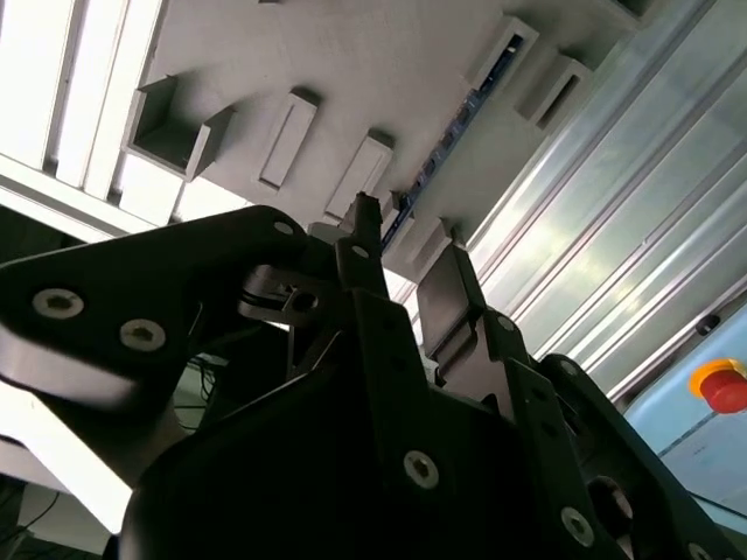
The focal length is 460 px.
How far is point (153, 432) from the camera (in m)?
0.068
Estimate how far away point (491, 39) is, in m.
0.228
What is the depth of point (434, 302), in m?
0.152
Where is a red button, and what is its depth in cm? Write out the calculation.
Location: (725, 387)
Edge pixels: (723, 370), (723, 413)
Span in the image = 413 − 370 = 43 px
Physical span ≈ 2.9 cm
Distance from the camera = focal length × physical span ÷ span in the image = 460 × 2.9 ÷ 43 = 31.0 cm
